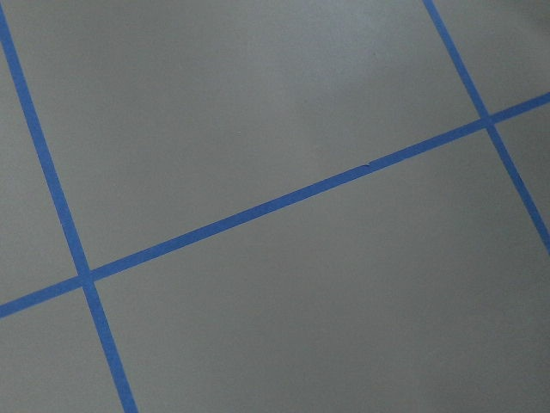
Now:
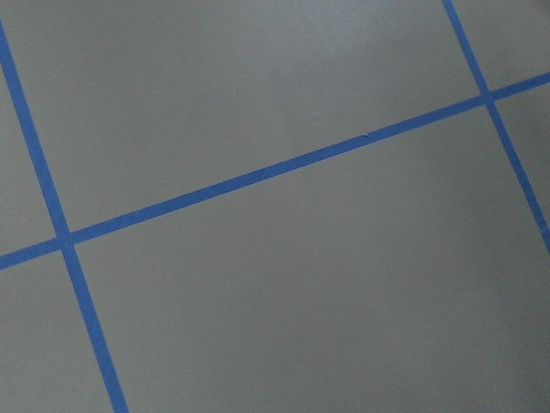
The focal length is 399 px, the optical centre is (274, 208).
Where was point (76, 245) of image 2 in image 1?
[96, 282]
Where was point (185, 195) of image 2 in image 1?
[195, 231]
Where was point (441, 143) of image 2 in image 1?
[442, 168]
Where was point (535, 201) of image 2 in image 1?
[541, 221]
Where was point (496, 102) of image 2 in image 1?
[496, 125]
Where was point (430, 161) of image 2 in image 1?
[431, 186]
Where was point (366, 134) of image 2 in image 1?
[367, 164]
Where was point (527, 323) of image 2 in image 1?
[538, 343]
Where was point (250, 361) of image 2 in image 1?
[262, 389]
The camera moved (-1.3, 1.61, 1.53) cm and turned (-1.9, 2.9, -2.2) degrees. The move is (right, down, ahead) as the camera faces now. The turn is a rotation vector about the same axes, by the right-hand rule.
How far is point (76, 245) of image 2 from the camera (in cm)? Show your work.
Match in image 1: (96, 282)
Lens distortion: small
Corrected for the turn = (96, 282) rotated by (1.9, -2.9, 2.2) degrees = (70, 263)
Parallax in y = 263 - 245 = 18 px
Pixels from centre = 263 - 208 = 55 px
Depth = (focal length * move down - pixels from centre * move ahead) / parallax = (399 * 1.61 - 55 * 1.53) / 18 = (642.39 - 84.15) / 18 = 558.24 / 18 = 31.0 cm
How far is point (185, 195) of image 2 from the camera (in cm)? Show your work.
Match in image 1: (195, 231)
Lens distortion: small
Corrected for the turn = (195, 231) rotated by (1.9, -2.9, 2.2) degrees = (173, 214)
Parallax in y = 214 - 195 = 19 px
Pixels from centre = 214 - 208 = 6 px
Depth = (focal length * move down - pixels from centre * move ahead) / parallax = (399 * 1.61 - 6 * 1.53) / 19 = (642.39 - 9.18) / 19 = 633.21 / 19 = 33.3 cm
